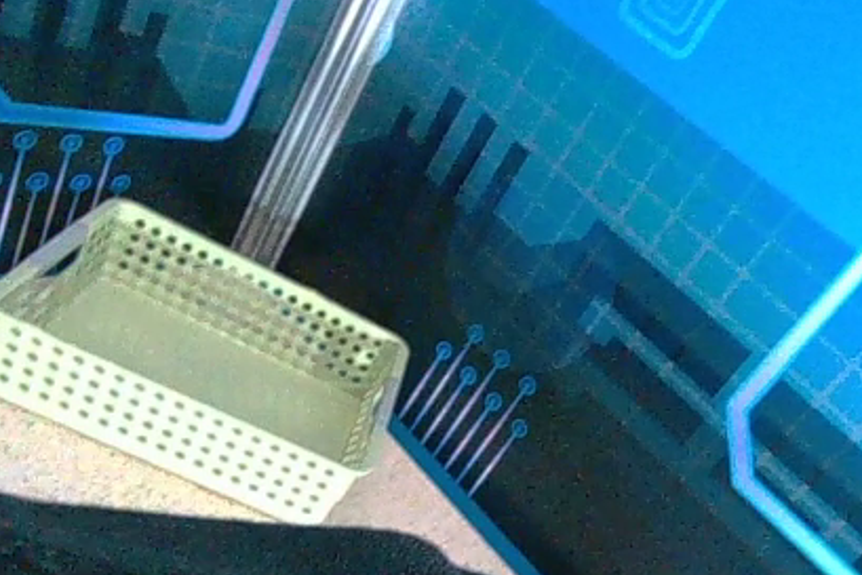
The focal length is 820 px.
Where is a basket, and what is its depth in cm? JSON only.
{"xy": [144, 335], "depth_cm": 72.2}
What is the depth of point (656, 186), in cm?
67.2
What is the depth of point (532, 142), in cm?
72.6
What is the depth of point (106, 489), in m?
0.587
